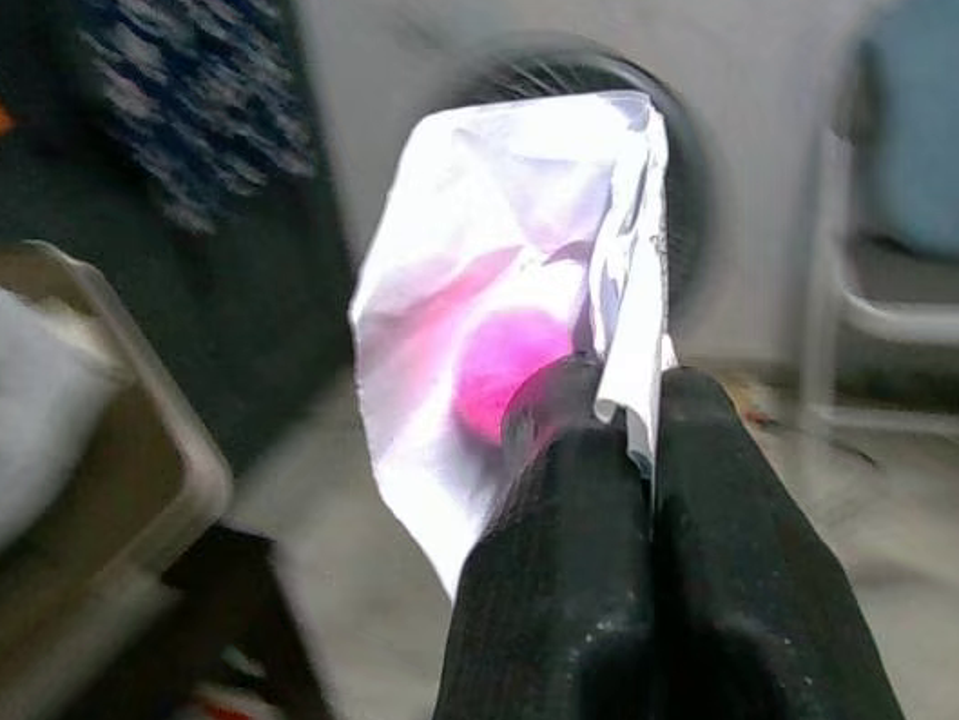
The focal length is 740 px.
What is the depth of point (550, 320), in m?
0.115
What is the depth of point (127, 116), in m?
0.936
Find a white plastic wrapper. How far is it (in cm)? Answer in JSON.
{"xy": [524, 204], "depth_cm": 11.8}
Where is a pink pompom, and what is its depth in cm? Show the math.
Position in the image: (513, 345)
Opposite edges: (462, 419), (543, 312)
Span in the image = √((543 - 462)² + (419 - 312)²) = 134 px
True span ≈ 2.1 cm
Distance from the camera = focal length · true span / span in the image = 740 · 2.1 / 134 = 11.6 cm
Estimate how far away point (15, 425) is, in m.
0.401
